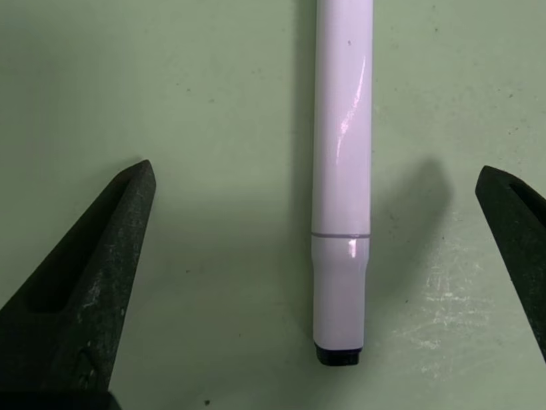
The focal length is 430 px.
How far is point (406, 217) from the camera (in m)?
0.135
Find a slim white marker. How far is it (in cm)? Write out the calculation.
Location: (343, 316)
Opposite edges: (314, 158), (370, 160)
Size in the image = sqrt((370 - 314)**2 + (160 - 158)**2) = 56 px
Real size ~ 1.6 cm
Depth = focal length * real size / size in the image = 430 * 1.6 / 56 = 12.3 cm
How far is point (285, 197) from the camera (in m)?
0.129
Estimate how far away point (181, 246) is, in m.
0.125
